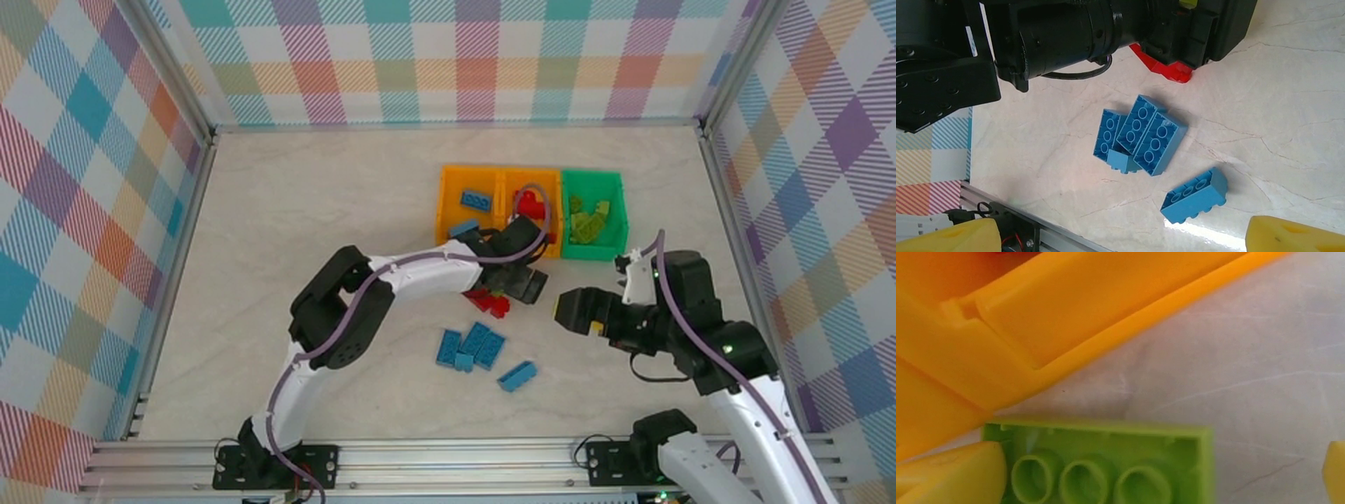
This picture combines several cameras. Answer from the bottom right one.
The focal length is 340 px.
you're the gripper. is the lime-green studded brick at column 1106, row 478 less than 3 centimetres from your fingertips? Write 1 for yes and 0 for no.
1
